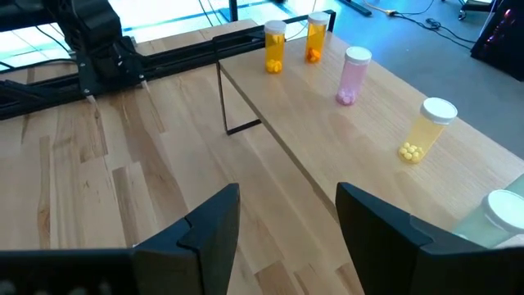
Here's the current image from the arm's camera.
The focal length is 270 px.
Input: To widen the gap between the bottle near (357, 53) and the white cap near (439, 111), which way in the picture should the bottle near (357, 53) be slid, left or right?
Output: left
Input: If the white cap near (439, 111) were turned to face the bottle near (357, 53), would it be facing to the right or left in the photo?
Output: left
